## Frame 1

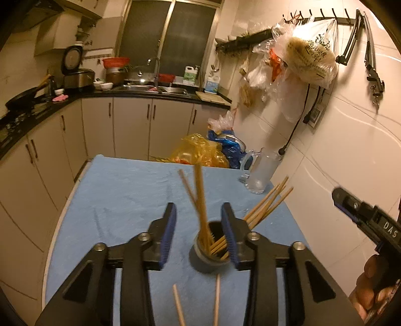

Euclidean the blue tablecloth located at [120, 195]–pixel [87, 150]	55.9 inches
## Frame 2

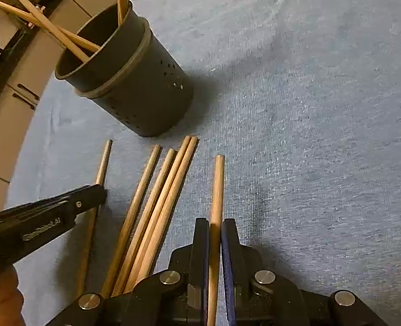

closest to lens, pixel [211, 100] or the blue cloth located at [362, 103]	The blue cloth located at [362, 103]
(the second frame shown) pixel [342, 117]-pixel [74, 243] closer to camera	Pixel [342, 117]
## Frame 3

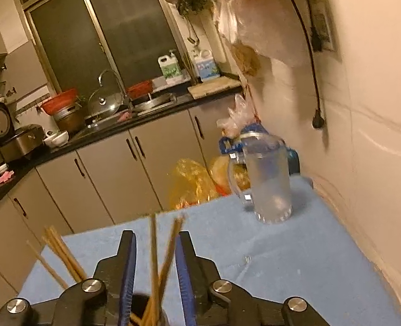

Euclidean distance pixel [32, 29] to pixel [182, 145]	65.6 inches
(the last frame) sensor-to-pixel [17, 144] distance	51.2 inches
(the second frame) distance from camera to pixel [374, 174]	5.1 inches
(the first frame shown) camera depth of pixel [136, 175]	18.0 inches
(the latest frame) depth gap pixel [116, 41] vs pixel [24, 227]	24.2 inches
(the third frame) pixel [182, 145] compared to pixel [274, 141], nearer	Pixel [274, 141]
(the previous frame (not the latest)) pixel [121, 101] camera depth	7.3 inches
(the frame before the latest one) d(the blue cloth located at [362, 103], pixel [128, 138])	8.3 inches
